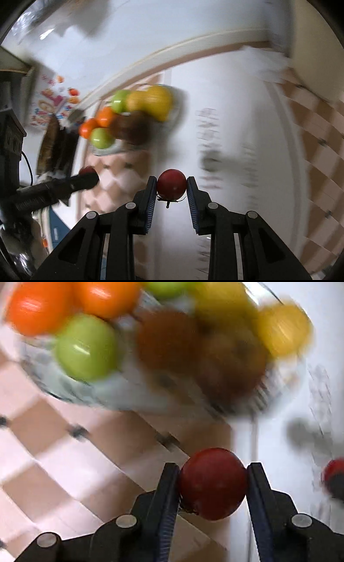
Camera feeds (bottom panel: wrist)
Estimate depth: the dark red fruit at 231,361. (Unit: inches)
7.6 in.
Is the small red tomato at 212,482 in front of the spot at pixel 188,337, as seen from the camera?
Yes.
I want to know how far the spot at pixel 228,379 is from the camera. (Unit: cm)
19.5 cm.
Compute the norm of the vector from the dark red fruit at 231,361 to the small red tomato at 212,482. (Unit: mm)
116 mm.
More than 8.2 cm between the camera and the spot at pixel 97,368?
Yes.
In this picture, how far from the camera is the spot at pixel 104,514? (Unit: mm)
224 mm.
